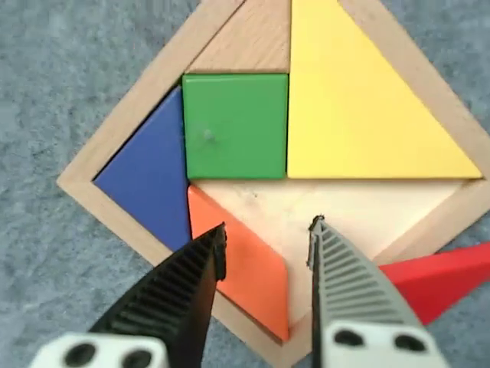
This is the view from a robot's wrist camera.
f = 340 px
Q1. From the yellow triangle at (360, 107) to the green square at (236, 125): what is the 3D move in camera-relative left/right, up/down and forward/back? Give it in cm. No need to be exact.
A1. 4 centimetres to the left, 1 centimetre down, 0 centimetres forward

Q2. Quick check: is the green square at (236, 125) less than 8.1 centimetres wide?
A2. yep

